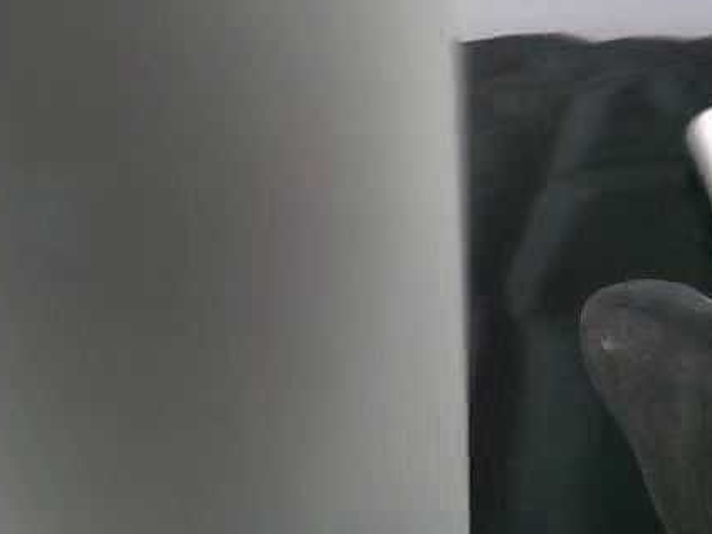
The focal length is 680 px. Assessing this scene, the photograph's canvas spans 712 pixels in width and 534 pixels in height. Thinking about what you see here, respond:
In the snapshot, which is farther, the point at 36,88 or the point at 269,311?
the point at 269,311

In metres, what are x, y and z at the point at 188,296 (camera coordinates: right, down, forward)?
(-0.021, 0.004, 0.084)

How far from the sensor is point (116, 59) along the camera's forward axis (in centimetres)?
6.6

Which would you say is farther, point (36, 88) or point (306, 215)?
point (306, 215)

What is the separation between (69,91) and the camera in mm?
65

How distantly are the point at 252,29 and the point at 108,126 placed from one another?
22mm

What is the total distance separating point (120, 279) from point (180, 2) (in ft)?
0.106

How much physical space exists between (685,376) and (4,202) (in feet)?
0.251

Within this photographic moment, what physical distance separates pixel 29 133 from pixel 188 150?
0.016 meters

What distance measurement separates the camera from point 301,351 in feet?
0.313

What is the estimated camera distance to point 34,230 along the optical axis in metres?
0.069

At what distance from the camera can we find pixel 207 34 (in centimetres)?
7.2

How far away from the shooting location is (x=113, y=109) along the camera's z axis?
0.218ft

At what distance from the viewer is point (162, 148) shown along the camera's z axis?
0.229 ft

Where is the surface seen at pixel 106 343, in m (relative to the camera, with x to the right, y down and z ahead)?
(-0.031, 0.010, 0.083)

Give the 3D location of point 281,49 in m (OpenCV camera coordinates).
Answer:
(-0.010, -0.028, 0.088)

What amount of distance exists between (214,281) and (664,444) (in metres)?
0.056

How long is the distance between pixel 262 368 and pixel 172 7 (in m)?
0.046

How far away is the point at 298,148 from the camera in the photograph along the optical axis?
0.086 meters

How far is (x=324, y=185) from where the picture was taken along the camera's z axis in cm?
9.4
